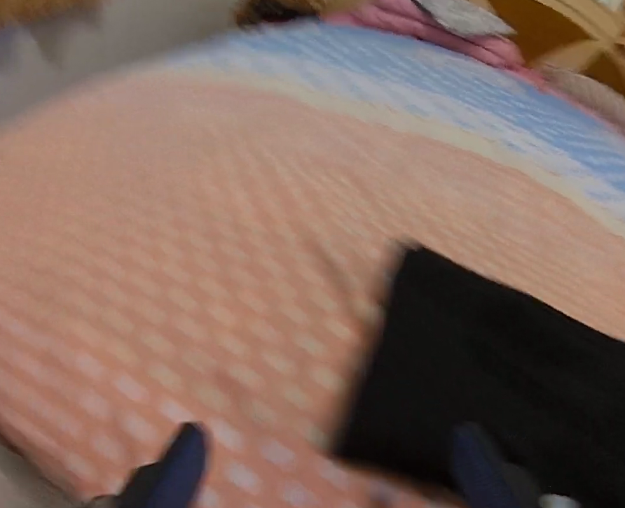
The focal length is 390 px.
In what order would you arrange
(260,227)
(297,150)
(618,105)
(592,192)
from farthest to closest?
(618,105)
(592,192)
(297,150)
(260,227)

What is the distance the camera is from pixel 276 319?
0.195 m

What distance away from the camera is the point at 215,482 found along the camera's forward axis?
12.9 centimetres

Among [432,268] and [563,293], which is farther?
[563,293]

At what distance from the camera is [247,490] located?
5.09 inches

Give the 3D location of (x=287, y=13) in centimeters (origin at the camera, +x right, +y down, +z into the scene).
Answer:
(-11.4, -102.4, 141.4)

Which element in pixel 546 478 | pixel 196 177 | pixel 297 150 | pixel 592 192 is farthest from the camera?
pixel 592 192

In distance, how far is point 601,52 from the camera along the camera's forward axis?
1216 mm

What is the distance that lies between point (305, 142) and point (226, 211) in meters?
0.133

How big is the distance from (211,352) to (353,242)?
0.111 metres

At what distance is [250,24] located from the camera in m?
1.466

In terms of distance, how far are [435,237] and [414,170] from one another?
0.102 meters

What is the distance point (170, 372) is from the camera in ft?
0.536

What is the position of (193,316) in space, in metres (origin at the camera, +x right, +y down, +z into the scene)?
(-0.060, 0.030, 0.188)

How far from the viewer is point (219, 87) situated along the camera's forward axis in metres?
0.453

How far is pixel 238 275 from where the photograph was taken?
212 mm

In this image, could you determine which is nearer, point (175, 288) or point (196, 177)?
point (175, 288)

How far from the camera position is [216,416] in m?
0.151

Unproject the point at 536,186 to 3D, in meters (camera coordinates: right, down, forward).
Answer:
(0.249, -0.086, 0.385)

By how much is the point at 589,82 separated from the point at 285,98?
1.500 m

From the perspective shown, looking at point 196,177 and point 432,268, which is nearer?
point 432,268

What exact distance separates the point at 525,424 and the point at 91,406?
0.203 meters

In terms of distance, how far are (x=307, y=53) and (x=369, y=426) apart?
0.698 m
